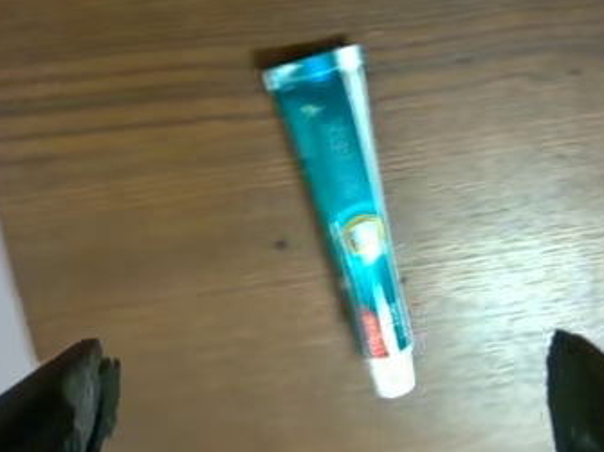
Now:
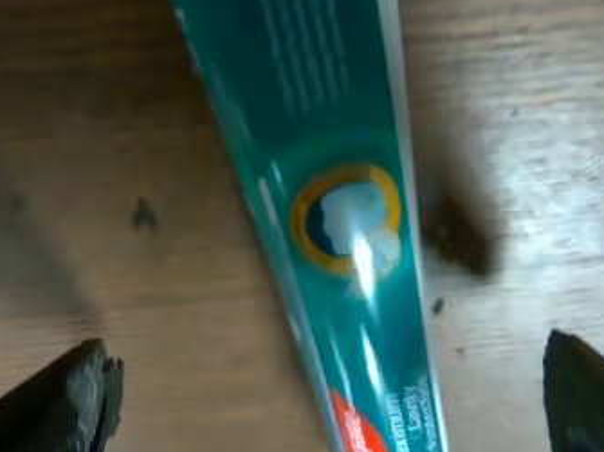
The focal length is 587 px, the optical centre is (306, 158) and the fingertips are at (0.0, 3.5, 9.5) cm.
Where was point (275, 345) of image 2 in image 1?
[333, 302]
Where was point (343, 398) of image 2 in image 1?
[365, 309]
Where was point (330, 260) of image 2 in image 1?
[357, 249]
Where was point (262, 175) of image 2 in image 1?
[332, 221]
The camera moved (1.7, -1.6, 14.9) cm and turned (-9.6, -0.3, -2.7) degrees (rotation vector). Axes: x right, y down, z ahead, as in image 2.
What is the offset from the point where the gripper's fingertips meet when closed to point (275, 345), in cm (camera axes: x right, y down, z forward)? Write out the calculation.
Match in image 1: (333, 302)
Lens distortion: small
With the camera's turn undone = (333, 302) rotated by (9.6, 0.3, 2.7) degrees = (331, 202)
Parallax in y = 202 − 345 = -143 px
Pixels from centre = 202 − 158 = 44 px
Depth = (focal length × move down − pixels from centre × move ahead) ÷ parallax = (587 × (-1.6) − 44 × 14.9) ÷ (-143) = (-939.2 − 655.6) ÷ (-143) = -1594.8 ÷ (-143) = 11.2 cm
Right of the camera = (x − centre x) × depth ÷ focal length = (275 − 306) × 11.2 ÷ 587 = -0.6 cm
Down from the camera = (y − centre y) × depth ÷ focal length = (345 − 158) × 11.2 ÷ 587 = 3.6 cm
From the fingertips = (right, down, depth) − fingertips = (-0.6, 3.6, 11.2) − (0.0, 3.5, 9.5) = (-0.6, 0.1, 1.7) cm
Is that point where the fingertips would close? no
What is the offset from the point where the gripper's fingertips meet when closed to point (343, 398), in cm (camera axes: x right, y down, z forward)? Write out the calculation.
Match in image 1: (365, 309)
Lens distortion: small
With the camera's turn undone = (365, 309) rotated by (9.6, 0.3, 2.7) degrees = (362, 210)
Parallax in y = 210 − 398 = -188 px
Pixels from centre = 210 − 158 = 52 px
Depth = (focal length × move down − pixels from centre × move ahead) ÷ parallax = (587 × (-1.6) − 52 × 14.9) ÷ (-188) = (-939.2 − 774.8) ÷ (-188) = -1714 ÷ (-188) = 9.1 cm
Right of the camera = (x − centre x) × depth ÷ focal length = (343 − 306) × 9.1 ÷ 587 = 0.6 cm
Down from the camera = (y − centre y) × depth ÷ focal length = (398 − 158) × 9.1 ÷ 587 = 3.7 cm
From the fingertips = (right, down, depth) − fingertips = (0.6, 3.7, 9.1) − (0.0, 3.5, 9.5) = (0.6, 0.2, -0.4) cm
Is that point where the fingertips would close? yes
